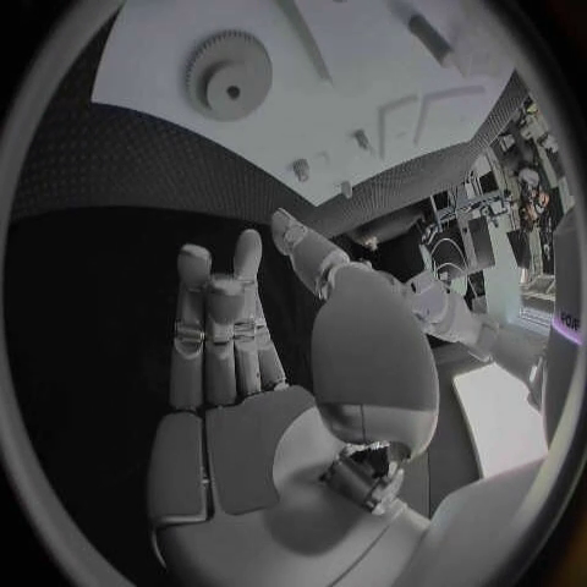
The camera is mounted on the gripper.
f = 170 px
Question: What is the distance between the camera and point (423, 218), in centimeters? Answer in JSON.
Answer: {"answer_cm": 107.9}

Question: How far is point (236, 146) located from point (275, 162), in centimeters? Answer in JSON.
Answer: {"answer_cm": 6.0}

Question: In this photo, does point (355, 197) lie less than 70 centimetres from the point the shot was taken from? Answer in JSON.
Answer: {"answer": true}

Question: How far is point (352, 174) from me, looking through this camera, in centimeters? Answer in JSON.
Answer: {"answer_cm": 26.6}

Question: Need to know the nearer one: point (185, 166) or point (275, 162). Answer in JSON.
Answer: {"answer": "point (185, 166)"}

